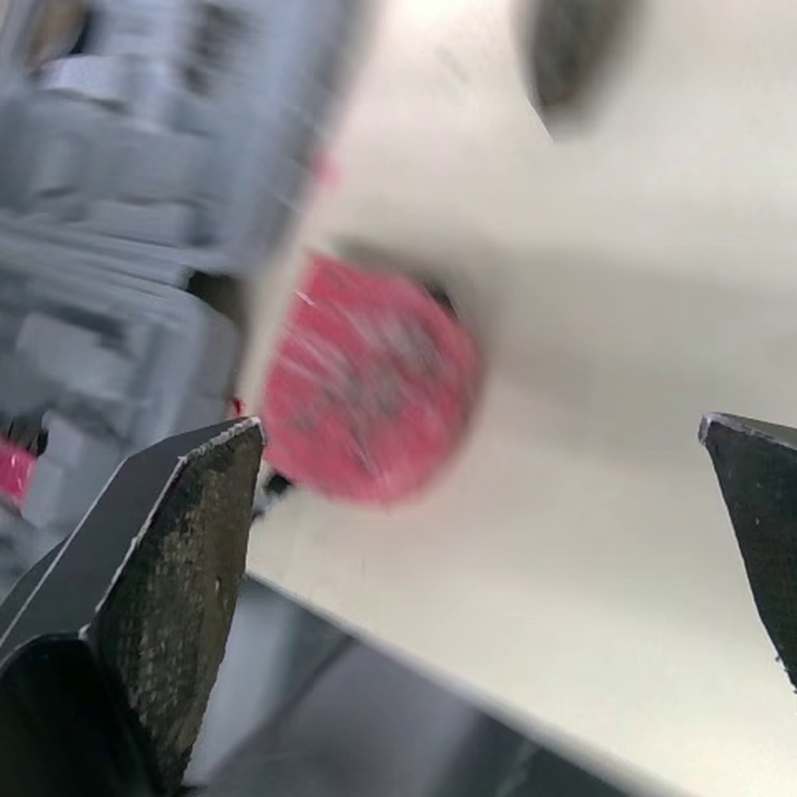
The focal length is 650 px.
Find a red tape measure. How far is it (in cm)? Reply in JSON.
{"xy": [371, 399], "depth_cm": 17.1}
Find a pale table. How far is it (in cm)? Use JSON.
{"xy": [686, 231], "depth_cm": 15.2}
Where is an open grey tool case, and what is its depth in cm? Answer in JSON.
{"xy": [88, 251], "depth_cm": 25.1}
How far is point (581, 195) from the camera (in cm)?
16.8
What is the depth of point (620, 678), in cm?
13.5
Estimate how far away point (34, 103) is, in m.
0.30
